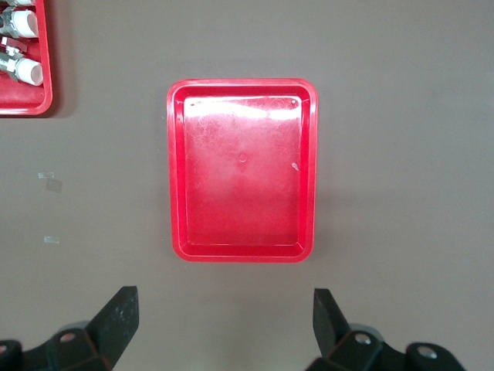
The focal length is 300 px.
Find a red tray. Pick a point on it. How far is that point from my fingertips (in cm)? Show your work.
Where the fingertips would meet: pixel (229, 295), depth: about 16.4 cm
Red tray: pixel (243, 171), depth: about 56.4 cm
Ahead = object depth - fingertip depth = 56.4 - 16.4 = 40.0 cm
Right of the fingertips: about 0.1 cm
Down from the fingertips: about -8.9 cm
Straight-line distance = sqrt(ahead^2 + right^2 + down^2) = sqrt(40.0^2 + 0.1^2 + (-8.9)^2) = 41.0 cm
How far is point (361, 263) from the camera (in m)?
0.58
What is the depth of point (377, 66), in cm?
53.0
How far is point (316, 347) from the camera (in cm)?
61.4
